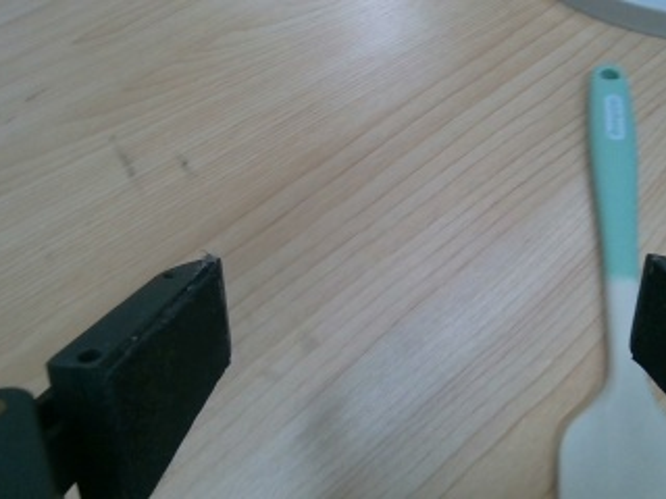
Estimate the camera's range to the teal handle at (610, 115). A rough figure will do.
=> about 18 centimeters
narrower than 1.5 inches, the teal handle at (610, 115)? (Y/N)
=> Y
